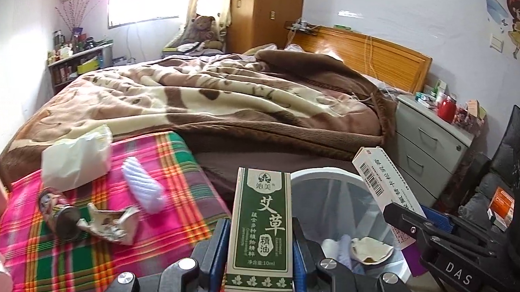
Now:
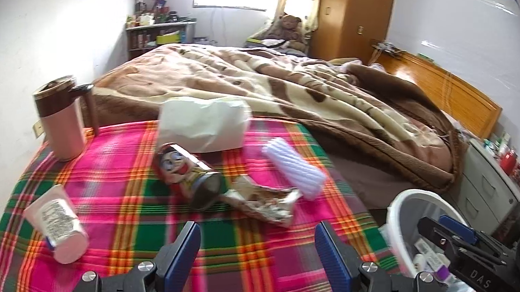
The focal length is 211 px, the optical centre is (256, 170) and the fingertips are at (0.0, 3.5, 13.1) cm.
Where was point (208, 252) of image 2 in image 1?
[75, 274]
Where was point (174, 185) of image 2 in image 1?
[47, 224]
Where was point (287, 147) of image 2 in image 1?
[136, 165]
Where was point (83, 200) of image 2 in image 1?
[8, 248]
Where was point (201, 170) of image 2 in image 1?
[58, 207]
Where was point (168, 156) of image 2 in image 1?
[42, 200]
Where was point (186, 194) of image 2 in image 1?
[53, 229]
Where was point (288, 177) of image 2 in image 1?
[135, 196]
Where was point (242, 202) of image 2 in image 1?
[88, 228]
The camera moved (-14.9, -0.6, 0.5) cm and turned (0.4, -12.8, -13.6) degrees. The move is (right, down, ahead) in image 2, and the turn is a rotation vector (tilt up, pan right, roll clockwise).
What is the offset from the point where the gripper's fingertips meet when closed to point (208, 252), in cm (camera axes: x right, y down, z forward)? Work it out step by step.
Match in image 1: (75, 274)
Lens distortion: too large to triangulate
Estimated depth ≈ 19.4 cm
Right of the camera ≈ -4.8 cm
Down from the camera ≈ 8.1 cm
From the fingertips = (right, down, depth) - fingertips = (-4.8, 8.1, 19.4) - (0.0, 3.5, 13.1) = (-4.8, 4.6, 6.3) cm
Is that point where the fingertips would close? no
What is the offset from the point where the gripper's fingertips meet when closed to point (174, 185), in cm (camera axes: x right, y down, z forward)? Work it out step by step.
Match in image 1: (47, 224)
Lens distortion: too large to triangulate
Estimated depth ≈ 21.4 cm
Right of the camera ≈ -8.8 cm
Down from the camera ≈ 1.6 cm
From the fingertips = (right, down, depth) - fingertips = (-8.8, 1.6, 21.4) - (0.0, 3.5, 13.1) = (-8.8, -1.9, 8.3) cm
Is that point where the fingertips would close? no
